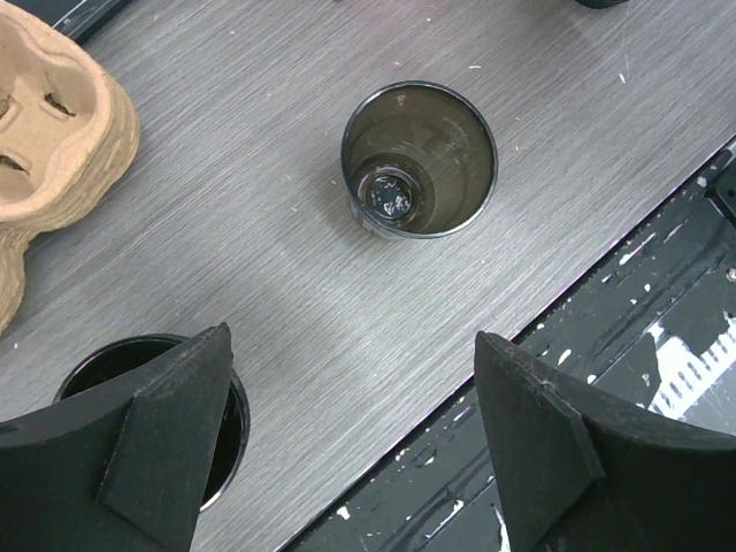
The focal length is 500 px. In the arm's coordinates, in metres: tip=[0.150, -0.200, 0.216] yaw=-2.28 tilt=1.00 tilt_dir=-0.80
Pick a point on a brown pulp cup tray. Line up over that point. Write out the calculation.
Brown pulp cup tray: pixel (6, 123)
Where the gripper would land: (314, 339)
Offset right in the image ≈ -0.185 m
Offset up in the image ≈ 0.126 m
Image right, in the arm's axes = (cos(yaw), sin(yaw)) = (cos(-2.28), sin(-2.28)) = (-0.651, -0.759)
Image up, in the arm's axes = (-sin(yaw), cos(yaw)) = (0.759, -0.651)
Move = offset right * image right + offset up * image up = -0.185 * (-0.651, -0.759) + 0.126 * (0.759, -0.651) = (0.216, 0.058) m
Goal = tip + move = (0.150, -0.200) + (0.216, 0.058) = (0.366, -0.142) m
Length of the move = sqrt(0.216^2 + 0.058^2) = 0.224 m
Already lined up (within 0.02 m)? 0.224 >= 0.02, so no
